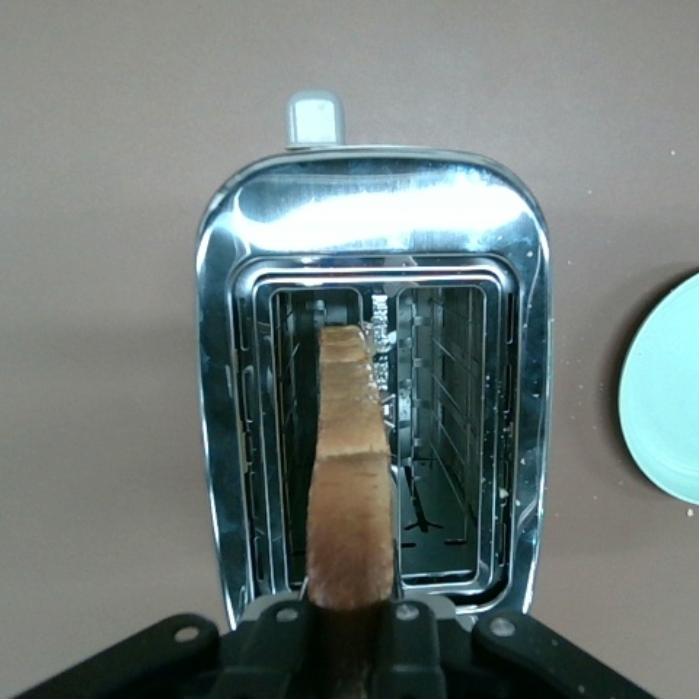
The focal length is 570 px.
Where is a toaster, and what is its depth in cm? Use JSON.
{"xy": [418, 246], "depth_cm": 22.6}
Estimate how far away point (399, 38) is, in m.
0.38
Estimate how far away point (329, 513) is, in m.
0.12
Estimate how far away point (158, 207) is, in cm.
38.6
